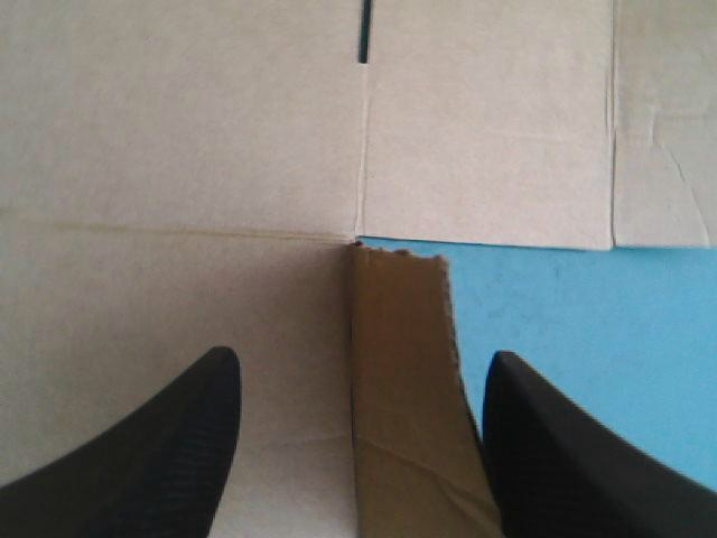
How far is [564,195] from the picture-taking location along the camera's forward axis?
0.214 meters

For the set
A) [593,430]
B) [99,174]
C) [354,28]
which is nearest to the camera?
[593,430]

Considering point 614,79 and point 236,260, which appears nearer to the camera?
point 236,260

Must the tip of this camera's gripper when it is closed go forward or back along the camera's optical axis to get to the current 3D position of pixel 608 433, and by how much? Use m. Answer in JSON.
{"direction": "back", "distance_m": 0.035}

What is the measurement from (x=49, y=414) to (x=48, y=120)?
0.267 ft

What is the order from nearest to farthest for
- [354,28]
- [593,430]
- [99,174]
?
[593,430] < [99,174] < [354,28]

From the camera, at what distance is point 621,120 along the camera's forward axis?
22.4 centimetres

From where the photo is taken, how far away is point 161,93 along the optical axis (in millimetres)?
170

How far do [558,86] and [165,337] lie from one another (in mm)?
170

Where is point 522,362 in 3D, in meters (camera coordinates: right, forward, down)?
(0.034, 0.114, 0.024)

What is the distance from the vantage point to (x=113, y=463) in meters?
0.075

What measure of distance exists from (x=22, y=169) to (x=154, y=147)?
0.114 feet

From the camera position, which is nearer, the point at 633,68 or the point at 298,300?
the point at 298,300

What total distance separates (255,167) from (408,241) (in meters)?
0.058

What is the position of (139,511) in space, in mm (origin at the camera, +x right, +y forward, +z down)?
(-27, 71, 34)

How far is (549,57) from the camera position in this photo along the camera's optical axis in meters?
0.217

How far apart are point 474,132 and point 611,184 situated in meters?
0.062

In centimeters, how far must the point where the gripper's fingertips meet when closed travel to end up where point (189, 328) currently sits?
6.5

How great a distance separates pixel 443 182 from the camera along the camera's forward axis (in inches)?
7.80

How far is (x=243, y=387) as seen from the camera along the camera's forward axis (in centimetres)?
16.9

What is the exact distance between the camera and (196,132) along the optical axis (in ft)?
0.562

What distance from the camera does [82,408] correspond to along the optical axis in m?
0.154

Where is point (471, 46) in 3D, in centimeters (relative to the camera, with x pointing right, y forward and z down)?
(4.2, 20.7, -7.3)

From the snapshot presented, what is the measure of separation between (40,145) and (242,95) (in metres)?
0.059

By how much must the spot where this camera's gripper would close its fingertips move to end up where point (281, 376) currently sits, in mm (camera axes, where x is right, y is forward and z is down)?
(-25, 51, 9)

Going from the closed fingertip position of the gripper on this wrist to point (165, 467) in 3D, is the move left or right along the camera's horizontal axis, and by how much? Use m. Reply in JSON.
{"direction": "left", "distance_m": 0.029}

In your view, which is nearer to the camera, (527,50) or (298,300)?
(298,300)
